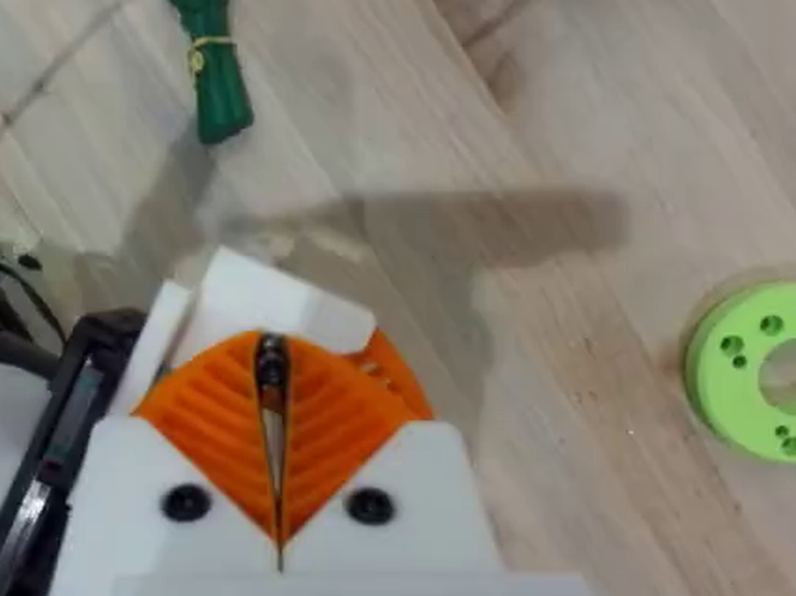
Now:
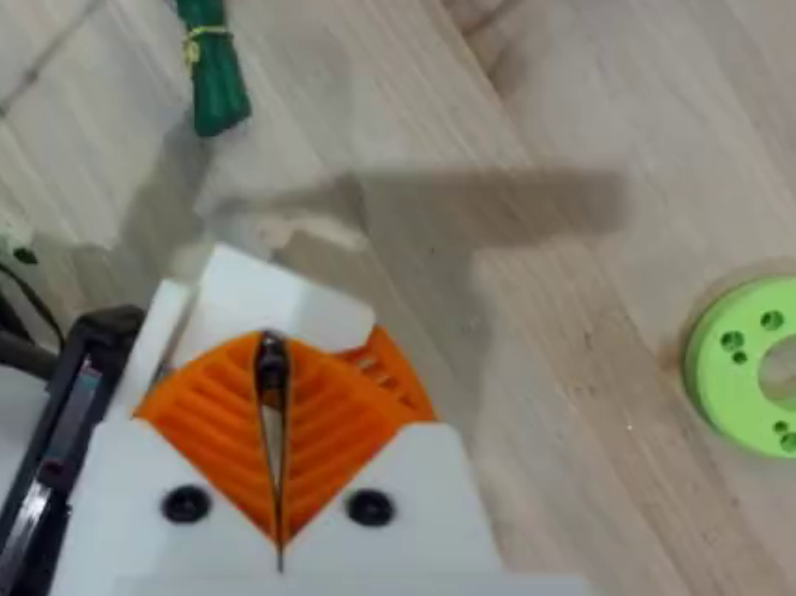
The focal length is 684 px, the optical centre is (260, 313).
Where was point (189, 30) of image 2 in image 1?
[193, 40]
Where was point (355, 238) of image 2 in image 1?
[356, 244]
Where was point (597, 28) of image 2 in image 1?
[594, 38]
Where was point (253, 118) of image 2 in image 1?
[255, 126]
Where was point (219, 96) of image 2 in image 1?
[222, 104]
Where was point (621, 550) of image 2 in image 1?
[623, 555]
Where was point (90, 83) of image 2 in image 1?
[96, 92]
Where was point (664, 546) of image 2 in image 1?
[666, 552]
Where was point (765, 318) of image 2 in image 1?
[764, 323]
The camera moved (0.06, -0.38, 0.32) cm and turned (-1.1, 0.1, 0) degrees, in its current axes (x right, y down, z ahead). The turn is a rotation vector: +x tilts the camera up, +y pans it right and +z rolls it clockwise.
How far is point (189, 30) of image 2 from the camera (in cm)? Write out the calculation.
Same point in image 1: (193, 40)
Lens distortion: small
Corrected for the turn = (193, 40) rotated by (1.1, -0.1, 0) degrees = (191, 25)
Parallax in y = 25 - 30 = -5 px, too small to triangulate
Depth ≈ 34.4 cm
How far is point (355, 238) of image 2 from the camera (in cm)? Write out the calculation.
Same point in image 1: (356, 244)
Lens distortion: small
Corrected for the turn = (356, 244) rotated by (1.1, -0.1, 0) degrees = (355, 231)
Parallax in y = 231 - 238 = -7 px, too small to triangulate
Depth ≈ 36.5 cm
